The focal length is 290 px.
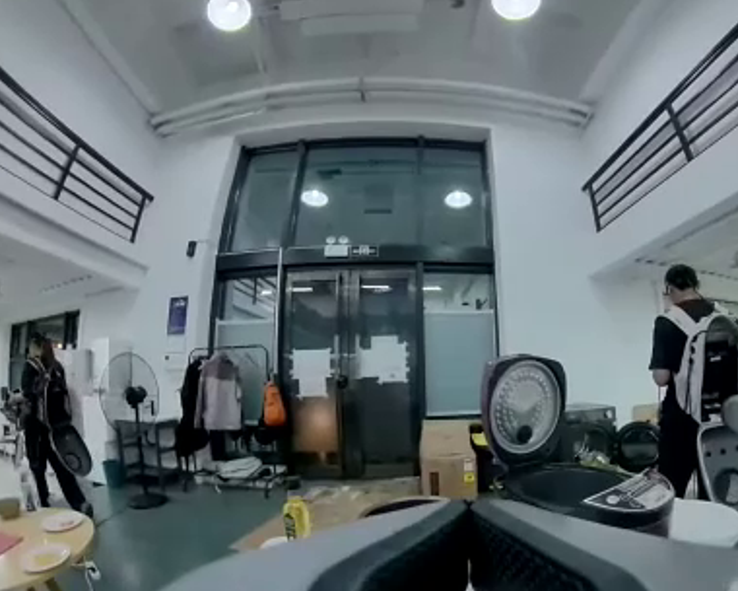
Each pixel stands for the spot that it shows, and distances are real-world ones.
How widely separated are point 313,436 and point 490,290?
268.8 centimetres

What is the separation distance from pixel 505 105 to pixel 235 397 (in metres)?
4.87

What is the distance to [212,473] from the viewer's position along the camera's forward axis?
2.88 metres

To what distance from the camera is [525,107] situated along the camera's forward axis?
342.4cm

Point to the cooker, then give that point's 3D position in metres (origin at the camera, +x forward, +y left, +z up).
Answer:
(593, 486), at (0.425, -0.478, -0.418)

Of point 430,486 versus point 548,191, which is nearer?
point 430,486

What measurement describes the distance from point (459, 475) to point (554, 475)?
191.7 cm

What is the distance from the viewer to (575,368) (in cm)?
260.7

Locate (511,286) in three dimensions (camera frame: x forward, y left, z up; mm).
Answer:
(2992, -1541, 144)

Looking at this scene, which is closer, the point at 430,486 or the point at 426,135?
the point at 430,486

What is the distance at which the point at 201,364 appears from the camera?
303.1cm

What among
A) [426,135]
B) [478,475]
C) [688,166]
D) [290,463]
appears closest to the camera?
[688,166]

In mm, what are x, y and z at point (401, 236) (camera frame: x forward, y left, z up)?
(3694, -375, 737)

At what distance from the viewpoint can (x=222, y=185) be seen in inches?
155.81

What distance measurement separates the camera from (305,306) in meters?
3.57

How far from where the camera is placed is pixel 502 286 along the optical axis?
9.903ft

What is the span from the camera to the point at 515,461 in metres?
0.53

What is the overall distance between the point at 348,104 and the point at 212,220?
2281 mm
